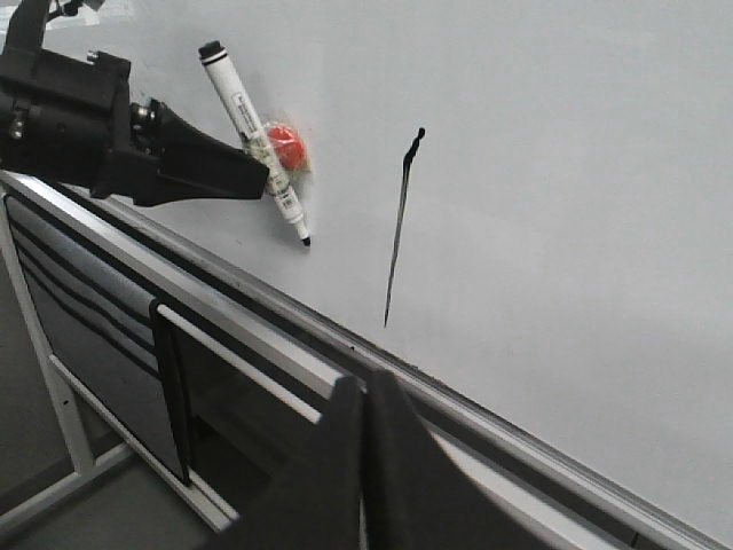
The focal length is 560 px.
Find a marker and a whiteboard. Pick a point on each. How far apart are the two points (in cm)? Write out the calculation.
Marker: pixel (218, 63), depth: about 32.4 cm
Whiteboard: pixel (564, 289), depth: about 26.0 cm
Gap across the image: about 21.8 cm
Depth gap = 32.4 - 26.0 = 6.4 cm
Straight-line distance = sqrt(gap across the image^2 + depth gap^2) = sqrt(21.8^2 + 6.4^2) = 22.7 cm
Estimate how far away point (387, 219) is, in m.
0.320
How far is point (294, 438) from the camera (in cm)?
53.6
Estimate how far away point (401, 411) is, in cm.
9.4
